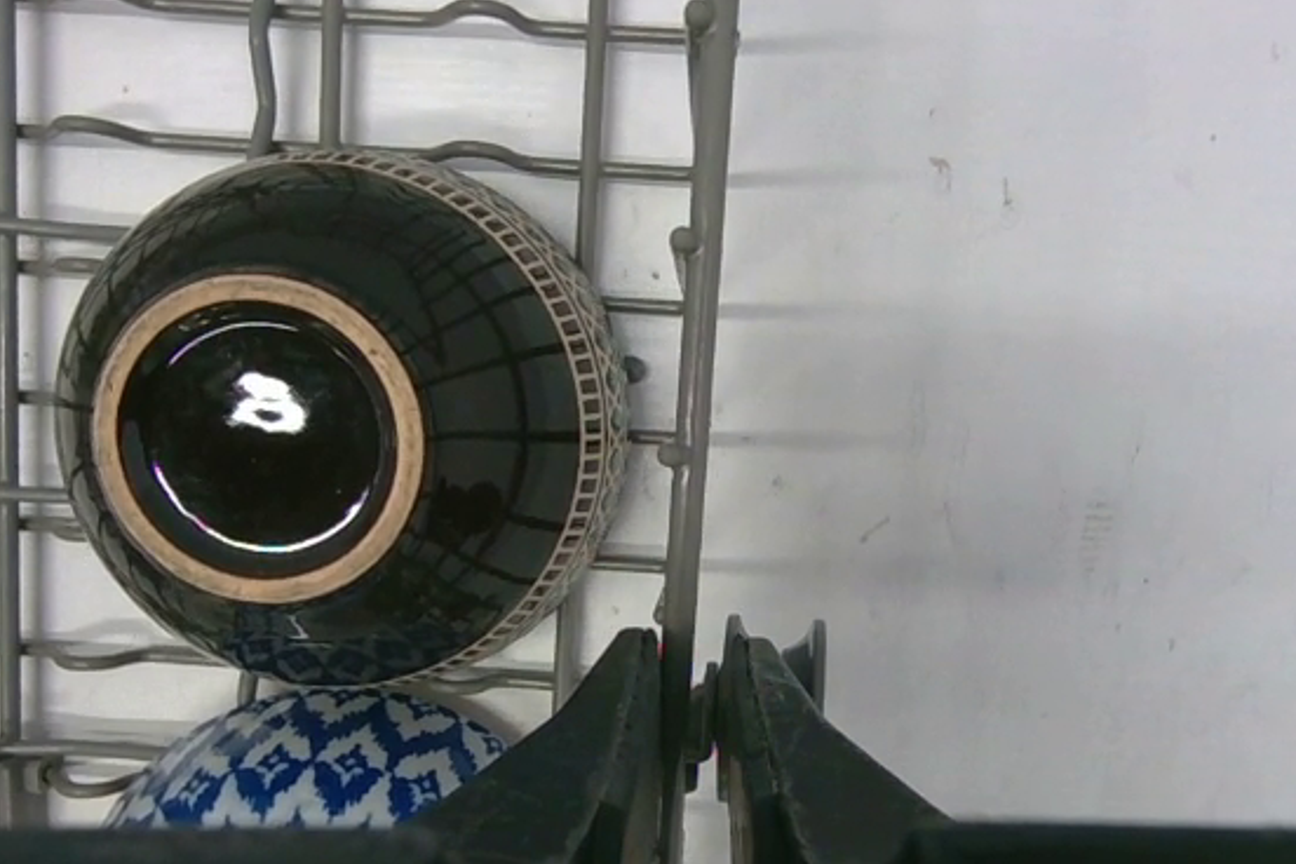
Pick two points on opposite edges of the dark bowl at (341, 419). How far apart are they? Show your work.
Physical size ≈ 9.3 cm
Edges: (341, 153), (341, 684)
Apparent size = 684 - 153 = 531 px
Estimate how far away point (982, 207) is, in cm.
22.8
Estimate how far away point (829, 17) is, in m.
0.224
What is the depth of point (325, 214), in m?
0.164
